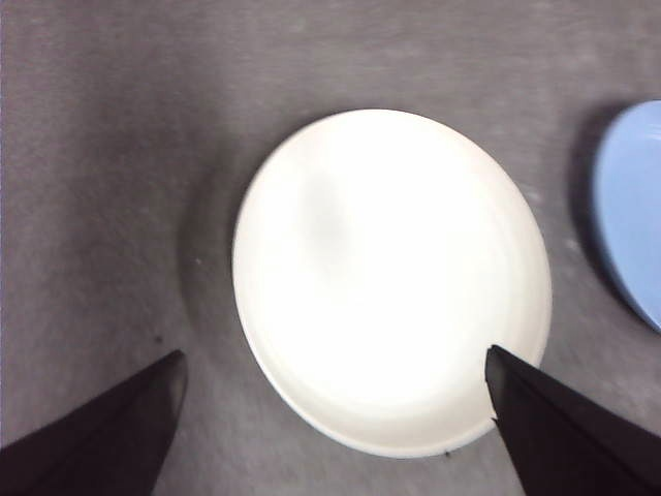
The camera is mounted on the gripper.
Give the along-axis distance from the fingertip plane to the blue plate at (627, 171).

The forward distance from the fingertips along the gripper's pointing direction to the blue plate at (627, 171) is 267 mm.

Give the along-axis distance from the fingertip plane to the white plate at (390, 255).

The forward distance from the fingertips along the gripper's pointing direction to the white plate at (390, 255) is 179 mm.

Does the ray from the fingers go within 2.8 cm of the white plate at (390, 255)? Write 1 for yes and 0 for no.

0

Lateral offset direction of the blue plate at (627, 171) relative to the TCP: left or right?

To center on the blue plate at (627, 171), the arm must translate right.

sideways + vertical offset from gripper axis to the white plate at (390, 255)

The alignment correction needed for the white plate at (390, 255) in the tool frame is 33 mm to the right and 40 mm down.

